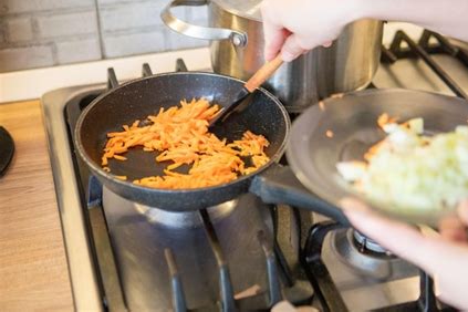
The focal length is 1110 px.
(1) The pan handle at (291, 193) or the frying pan at (231, 130), which one's closer?
Solution: The pan handle.
(2) Measure longest side of the gas burner at (185, 215). A rough figure will do.
Solution: 0.1 metres.
(3) Is the pan handle at (291, 193)'s width under 0.062 metres?
Solution: Yes.
